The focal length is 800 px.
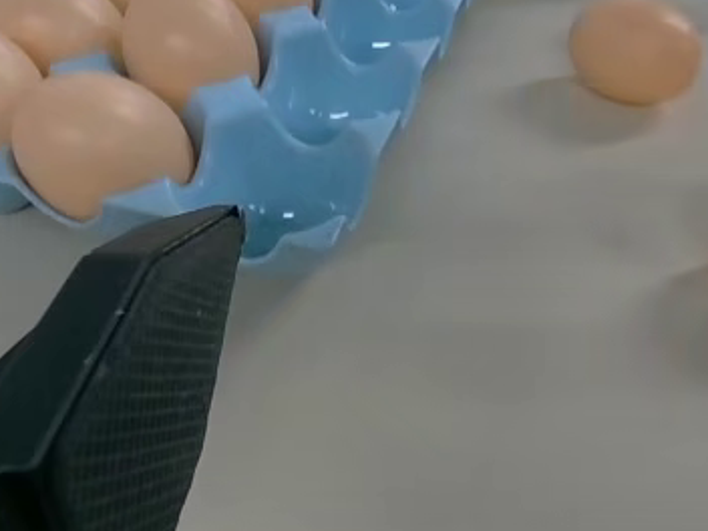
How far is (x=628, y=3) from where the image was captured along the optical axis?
0.845 feet

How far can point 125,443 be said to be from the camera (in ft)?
0.24

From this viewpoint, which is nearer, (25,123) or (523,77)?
(25,123)

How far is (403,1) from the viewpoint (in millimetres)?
300

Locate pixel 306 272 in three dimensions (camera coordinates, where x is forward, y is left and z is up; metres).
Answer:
(0.223, 0.013, -0.001)

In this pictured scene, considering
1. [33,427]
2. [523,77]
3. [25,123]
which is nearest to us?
[33,427]

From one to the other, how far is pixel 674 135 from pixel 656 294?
0.265 feet

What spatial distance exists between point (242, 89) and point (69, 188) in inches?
2.07

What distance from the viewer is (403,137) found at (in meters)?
0.27

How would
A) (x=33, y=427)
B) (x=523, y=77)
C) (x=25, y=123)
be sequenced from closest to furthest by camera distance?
(x=33, y=427) → (x=25, y=123) → (x=523, y=77)

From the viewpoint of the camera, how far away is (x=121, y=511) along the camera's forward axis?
72 millimetres

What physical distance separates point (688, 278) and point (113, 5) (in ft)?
0.65

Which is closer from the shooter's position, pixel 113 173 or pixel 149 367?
pixel 149 367

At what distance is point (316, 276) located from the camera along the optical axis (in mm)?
221

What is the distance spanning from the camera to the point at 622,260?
216 millimetres

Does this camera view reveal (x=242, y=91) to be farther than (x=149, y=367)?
Yes

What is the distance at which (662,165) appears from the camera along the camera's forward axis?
0.814ft

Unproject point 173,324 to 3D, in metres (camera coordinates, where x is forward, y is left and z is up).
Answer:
(0.082, 0.018, -0.006)

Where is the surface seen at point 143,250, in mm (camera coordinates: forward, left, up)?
(82, 21, 2)

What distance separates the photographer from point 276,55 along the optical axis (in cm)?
24.4

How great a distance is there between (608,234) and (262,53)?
4.78 inches

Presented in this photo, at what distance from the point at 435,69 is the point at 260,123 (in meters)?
0.11

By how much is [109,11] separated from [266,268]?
0.10 m
